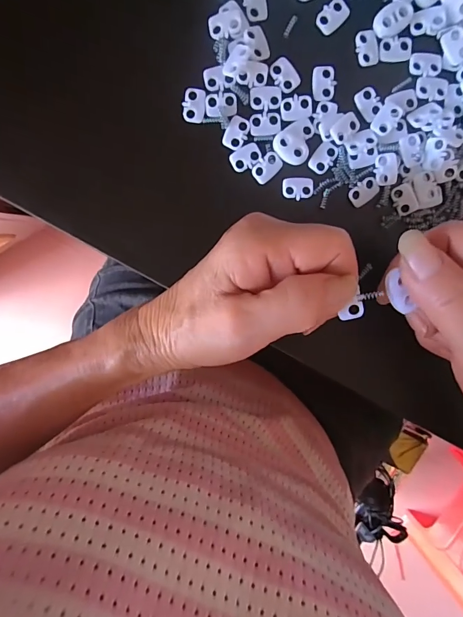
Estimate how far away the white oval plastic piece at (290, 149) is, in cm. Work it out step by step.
Opposite edges: (277, 134), (304, 161)
True span ≈ 2.3 cm
Apparent span = √((304 - 277)² + (161 - 134)²) = 38 px
Focal length ≈ 380 px
Distance from the camera = focal length · true span / apparent span = 380 · 2.3 / 38 = 23.0 cm
